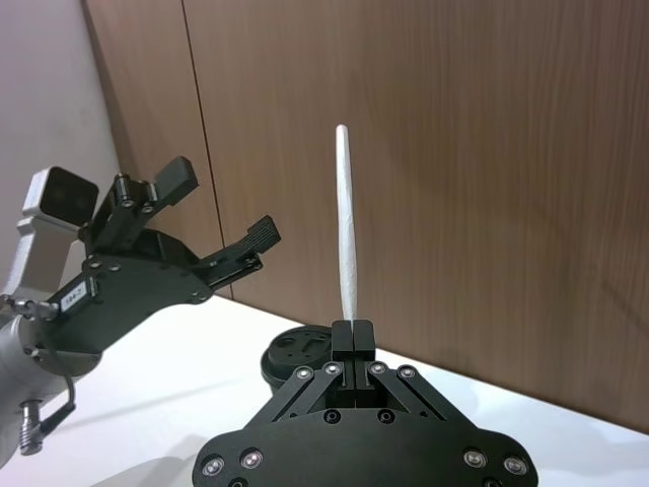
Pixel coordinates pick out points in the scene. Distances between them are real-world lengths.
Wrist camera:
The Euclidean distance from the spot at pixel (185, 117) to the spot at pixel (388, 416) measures 68.3 cm.
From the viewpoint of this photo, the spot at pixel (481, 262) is 40.9 cm away.
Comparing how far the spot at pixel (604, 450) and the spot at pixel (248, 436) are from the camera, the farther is the spot at pixel (604, 450).
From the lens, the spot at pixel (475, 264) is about 41.4 cm away.
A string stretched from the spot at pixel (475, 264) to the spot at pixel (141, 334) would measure 54.7 cm.
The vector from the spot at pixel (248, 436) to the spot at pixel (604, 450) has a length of 35.9 cm.
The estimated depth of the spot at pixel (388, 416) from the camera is 11.7 cm.
